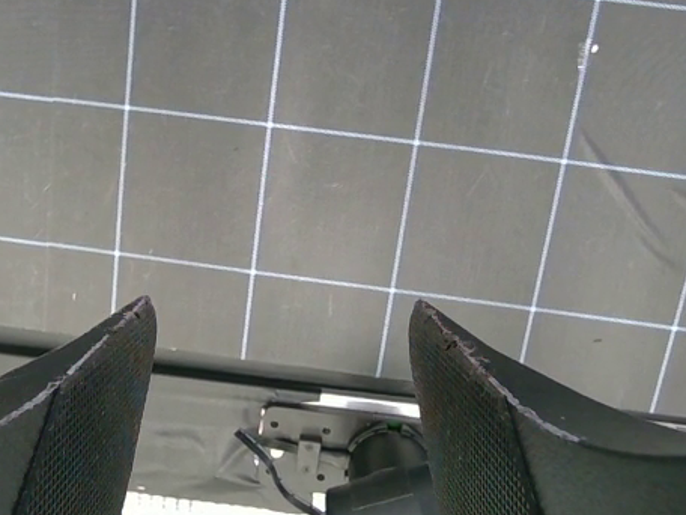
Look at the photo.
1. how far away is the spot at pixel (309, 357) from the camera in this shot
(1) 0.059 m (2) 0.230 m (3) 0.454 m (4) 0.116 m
3
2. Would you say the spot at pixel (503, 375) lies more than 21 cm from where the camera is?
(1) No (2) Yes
1
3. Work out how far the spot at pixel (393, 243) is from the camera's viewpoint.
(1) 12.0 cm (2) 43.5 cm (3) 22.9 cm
2
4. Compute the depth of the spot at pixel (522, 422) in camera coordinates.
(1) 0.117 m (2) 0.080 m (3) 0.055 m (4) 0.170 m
2
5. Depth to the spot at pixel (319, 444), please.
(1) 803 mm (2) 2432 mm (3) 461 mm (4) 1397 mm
3
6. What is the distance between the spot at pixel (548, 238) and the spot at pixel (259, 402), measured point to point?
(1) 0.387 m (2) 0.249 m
2
